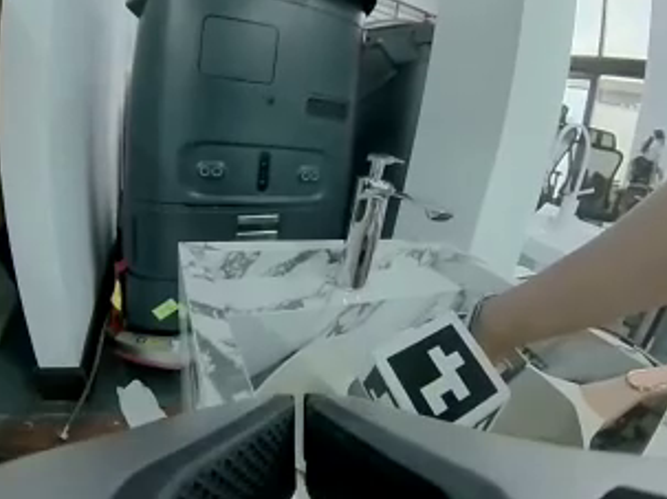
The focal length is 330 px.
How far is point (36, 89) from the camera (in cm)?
45.4
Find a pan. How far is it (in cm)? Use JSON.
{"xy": [564, 418], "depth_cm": 25.2}
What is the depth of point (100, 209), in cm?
97.2
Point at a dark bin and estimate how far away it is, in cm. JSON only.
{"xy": [245, 117], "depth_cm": 69.9}
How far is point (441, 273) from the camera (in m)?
0.552
